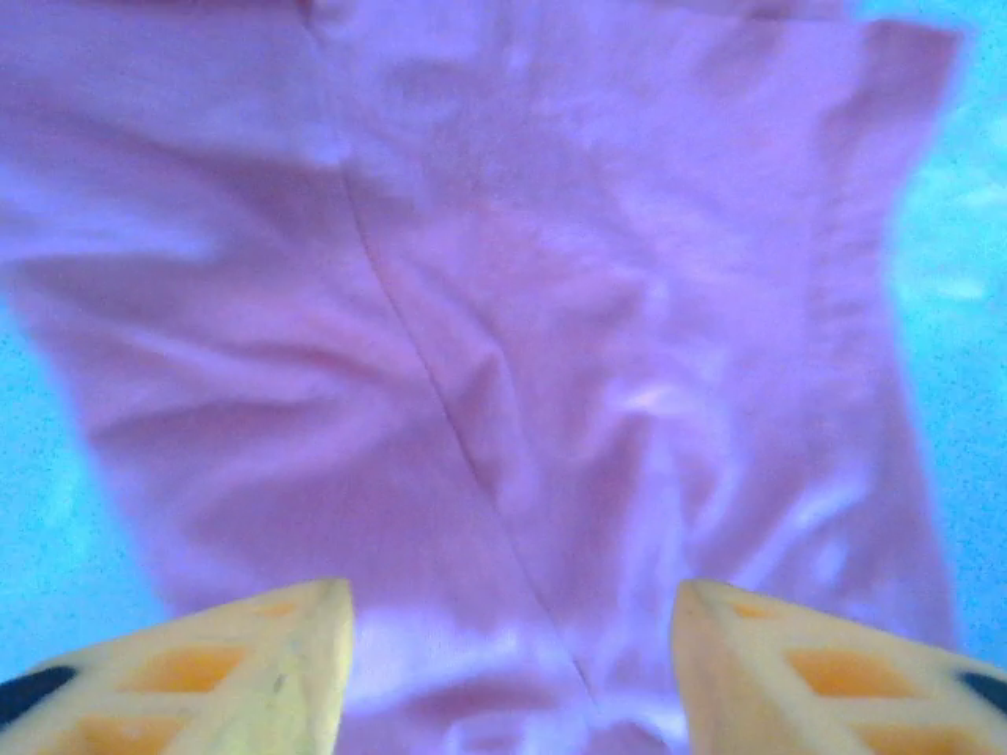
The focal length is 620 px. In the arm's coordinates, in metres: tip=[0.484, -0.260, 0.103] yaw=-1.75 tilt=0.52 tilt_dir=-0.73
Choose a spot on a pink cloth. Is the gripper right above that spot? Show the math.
Pink cloth: pixel (477, 310)
Spot straight below the gripper: (425, 460)
Offset right in the image ≈ 0.015 m
Offset up in the image ≈ 0.043 m
Image right, in the arm's axes = (cos(yaw), sin(yaw)) = (cos(-1.75), sin(-1.75)) = (-0.178, -0.984)
Image up, in the arm's axes = (-sin(yaw), cos(yaw)) = (0.984, -0.178)
Move = offset right · image right + offset up · image up = 0.015 · (-0.178, -0.984) + 0.043 · (0.984, -0.178) = (0.040, -0.022) m
New position = tip + move = (0.484, -0.260) + (0.040, -0.022) = (0.524, -0.282) m
Distance to move = √(0.040² + (-0.022)²) = 0.046 m
Lined up (within 0.02 m)? 0.046 ≥ 0.02, so no
